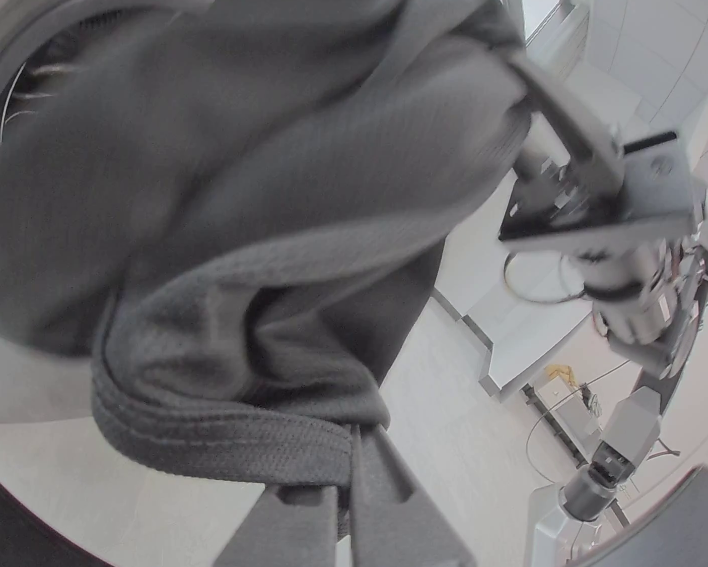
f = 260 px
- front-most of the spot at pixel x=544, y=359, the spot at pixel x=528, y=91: spot at pixel x=528, y=91
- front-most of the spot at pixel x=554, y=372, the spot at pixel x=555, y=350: spot at pixel x=555, y=350
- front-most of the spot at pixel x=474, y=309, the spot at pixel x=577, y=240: spot at pixel x=577, y=240
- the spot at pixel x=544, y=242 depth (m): 0.11
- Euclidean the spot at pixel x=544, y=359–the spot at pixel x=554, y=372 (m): 0.78
